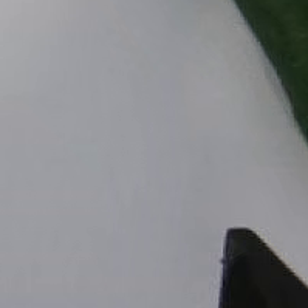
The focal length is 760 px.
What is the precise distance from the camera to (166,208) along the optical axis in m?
0.318

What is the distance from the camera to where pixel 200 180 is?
321 mm

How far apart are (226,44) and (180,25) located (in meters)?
0.021

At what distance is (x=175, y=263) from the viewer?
0.320 m

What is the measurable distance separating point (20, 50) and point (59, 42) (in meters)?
0.016

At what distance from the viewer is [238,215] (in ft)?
1.065

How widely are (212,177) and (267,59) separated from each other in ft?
0.181

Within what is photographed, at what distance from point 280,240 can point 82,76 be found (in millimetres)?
109

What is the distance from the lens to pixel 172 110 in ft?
1.045

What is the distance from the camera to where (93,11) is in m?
0.311

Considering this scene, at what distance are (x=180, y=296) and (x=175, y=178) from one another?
0.049 m

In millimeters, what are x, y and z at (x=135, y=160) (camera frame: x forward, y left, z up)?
(316, 8, -3)

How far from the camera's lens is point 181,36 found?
12.55 inches

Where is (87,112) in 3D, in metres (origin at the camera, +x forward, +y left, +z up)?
(0.311, 0.027, 0.017)

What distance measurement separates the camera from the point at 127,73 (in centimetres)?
31.4

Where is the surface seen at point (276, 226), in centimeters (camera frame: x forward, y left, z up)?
(32.8, -5.2, -3.1)

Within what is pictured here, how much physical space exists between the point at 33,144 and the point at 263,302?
22.0cm

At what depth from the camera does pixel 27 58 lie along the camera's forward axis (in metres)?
0.306
